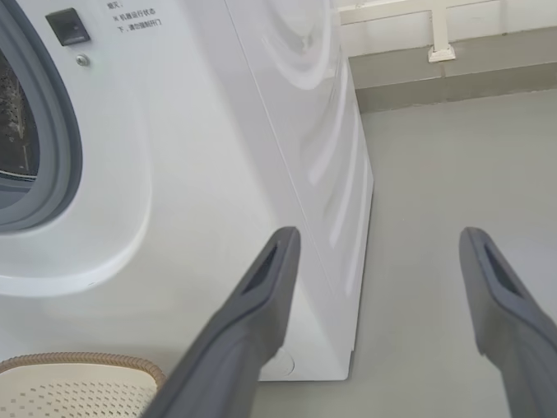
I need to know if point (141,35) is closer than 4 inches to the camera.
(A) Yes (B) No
B
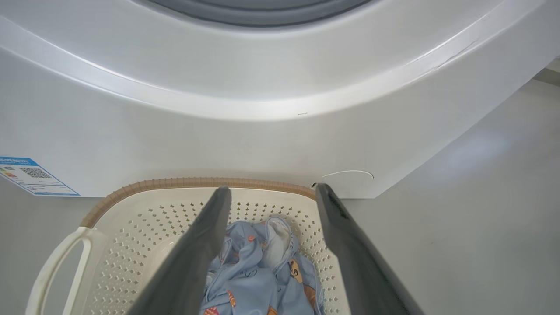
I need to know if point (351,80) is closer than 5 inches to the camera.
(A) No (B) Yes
A
